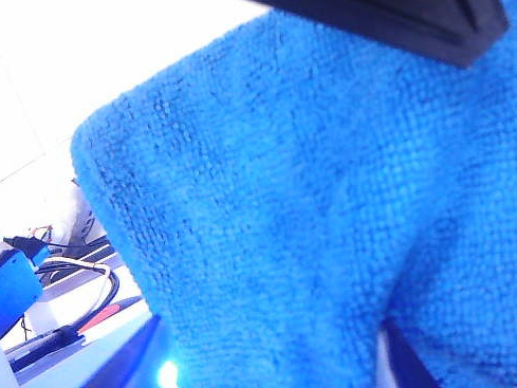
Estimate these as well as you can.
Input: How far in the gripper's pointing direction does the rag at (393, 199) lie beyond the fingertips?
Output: The rag at (393, 199) is 1.3 cm ahead.
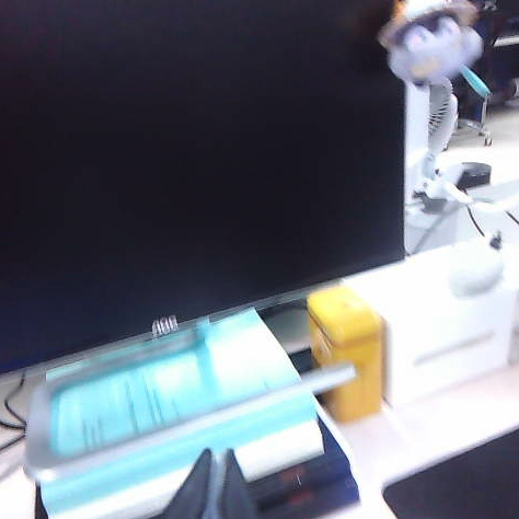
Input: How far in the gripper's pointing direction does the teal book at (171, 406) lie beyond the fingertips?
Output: The teal book at (171, 406) is 28.6 cm ahead.
